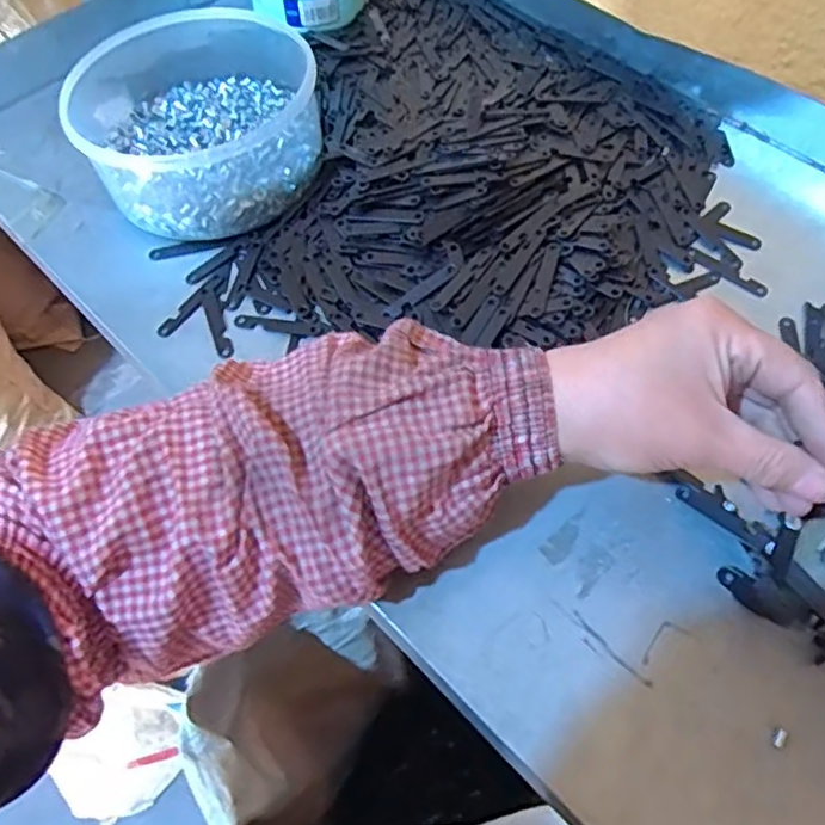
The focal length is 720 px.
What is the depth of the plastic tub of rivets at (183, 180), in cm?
47.3
